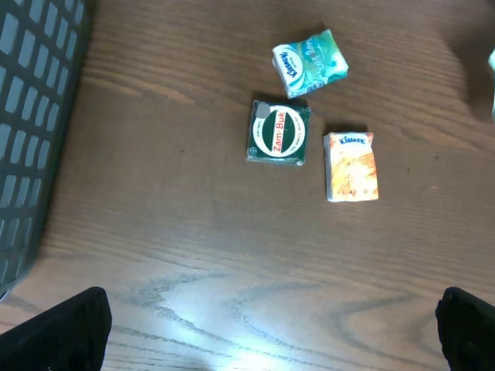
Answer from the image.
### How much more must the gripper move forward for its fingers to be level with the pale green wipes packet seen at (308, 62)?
Projected onto the approach axis, the distance from the fingertips to the pale green wipes packet seen at (308, 62) comes to 30.9 centimeters.

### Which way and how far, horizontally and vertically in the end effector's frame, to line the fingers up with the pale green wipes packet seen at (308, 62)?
To line the gripper up with the pale green wipes packet seen at (308, 62) in its own frame, it should move 3.9 centimeters right and 3.5 centimeters up.

